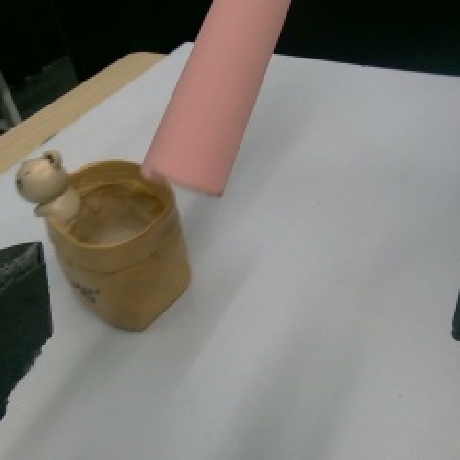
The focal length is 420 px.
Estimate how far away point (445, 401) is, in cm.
21.7
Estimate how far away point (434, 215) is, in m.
0.314
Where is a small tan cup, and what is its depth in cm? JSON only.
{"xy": [117, 246], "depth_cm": 20.7}
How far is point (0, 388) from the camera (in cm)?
6.7
